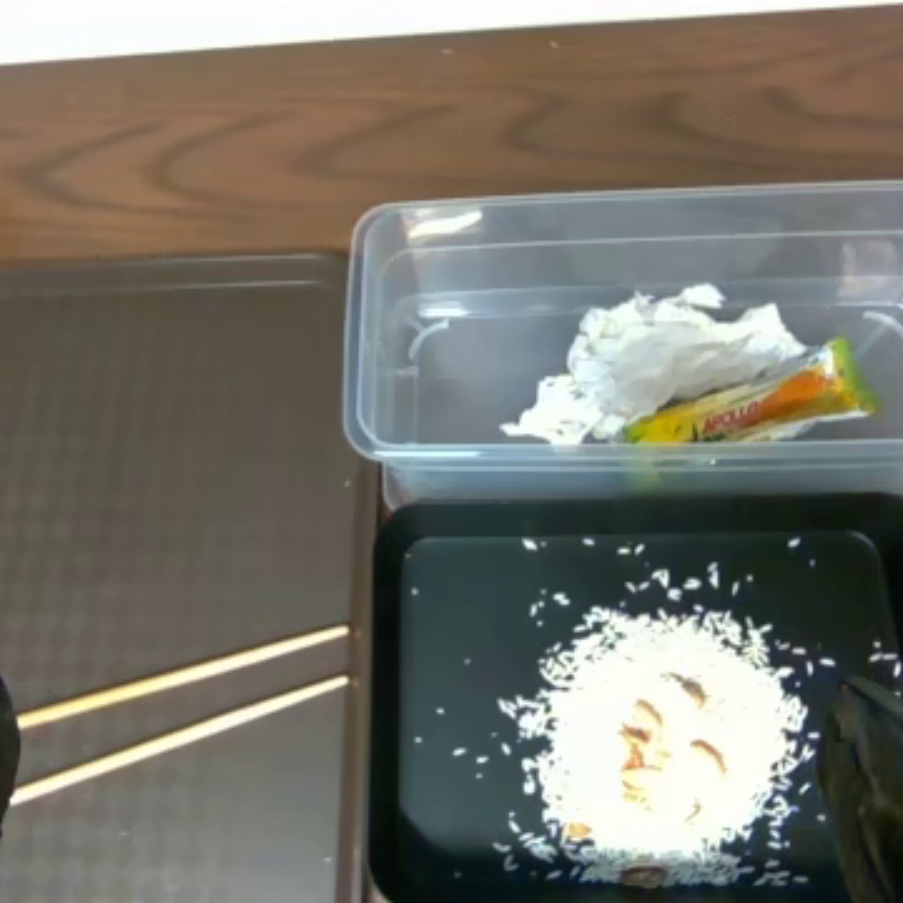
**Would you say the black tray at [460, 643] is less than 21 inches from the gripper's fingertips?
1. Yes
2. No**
1. Yes

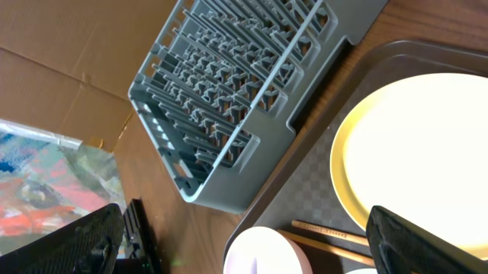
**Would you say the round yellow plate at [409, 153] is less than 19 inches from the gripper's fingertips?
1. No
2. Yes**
2. Yes

